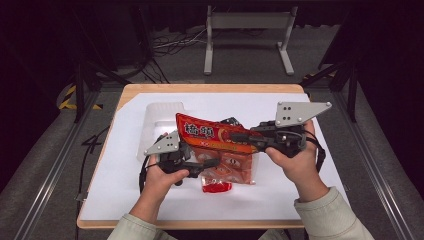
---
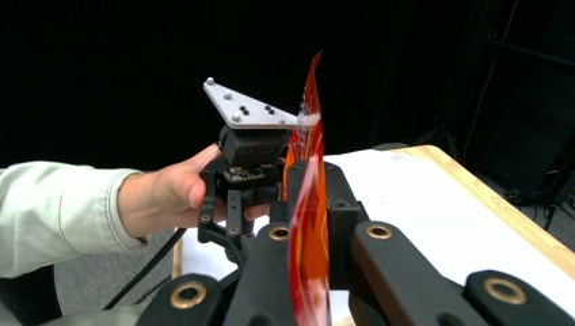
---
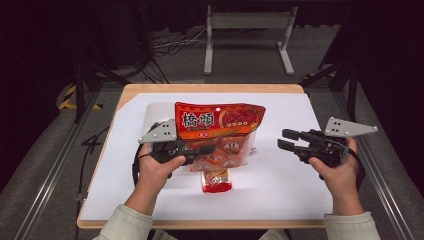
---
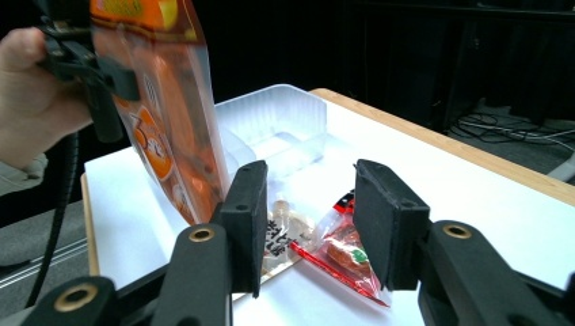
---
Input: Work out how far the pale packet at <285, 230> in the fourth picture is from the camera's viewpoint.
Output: 0.36 m
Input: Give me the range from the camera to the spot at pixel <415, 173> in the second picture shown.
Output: 0.59 m
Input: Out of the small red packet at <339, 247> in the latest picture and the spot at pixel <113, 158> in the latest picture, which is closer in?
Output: the small red packet at <339, 247> in the latest picture
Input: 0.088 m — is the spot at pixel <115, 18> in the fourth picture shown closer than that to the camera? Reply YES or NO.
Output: NO
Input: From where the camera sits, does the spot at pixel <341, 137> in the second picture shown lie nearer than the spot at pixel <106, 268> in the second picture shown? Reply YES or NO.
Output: NO
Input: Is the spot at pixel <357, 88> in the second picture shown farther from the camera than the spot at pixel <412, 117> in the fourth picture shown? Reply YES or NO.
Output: NO
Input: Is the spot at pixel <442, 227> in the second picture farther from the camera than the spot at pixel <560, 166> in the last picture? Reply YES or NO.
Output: NO
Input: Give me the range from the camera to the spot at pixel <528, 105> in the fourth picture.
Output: 1.79 m
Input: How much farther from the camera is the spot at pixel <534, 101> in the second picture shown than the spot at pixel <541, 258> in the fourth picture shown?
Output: 1.05 m
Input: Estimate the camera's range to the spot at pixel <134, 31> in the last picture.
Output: 0.16 m
